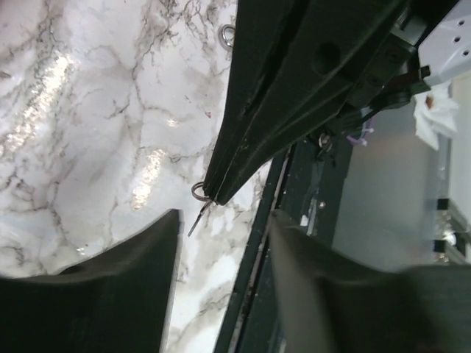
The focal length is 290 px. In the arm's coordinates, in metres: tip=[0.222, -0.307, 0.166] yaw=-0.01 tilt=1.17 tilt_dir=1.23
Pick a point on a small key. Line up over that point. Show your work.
Small key: at (197, 220)
Where the gripper would land: (134, 223)
Offset right in the picture ≈ 0.066 m
Offset up in the picture ≈ 0.005 m
Picture right, in the arm's axes = (cos(yaw), sin(yaw)) = (cos(-0.01), sin(-0.01)) = (1.000, -0.010)
Picture up, in the arm's axes = (-sin(yaw), cos(yaw)) = (0.010, 1.000)
Move = offset right * picture right + offset up * picture up = 0.066 * (1.000, -0.010) + 0.005 * (0.010, 1.000) = (0.066, 0.004) m
Target = tip + move = (0.222, -0.307) + (0.066, 0.004) = (0.288, -0.303) m
Distance to move = sqrt(0.066^2 + 0.004^2) = 0.066 m
Lined up to begin with (within 0.02 m)? 0.066 >= 0.02, so no
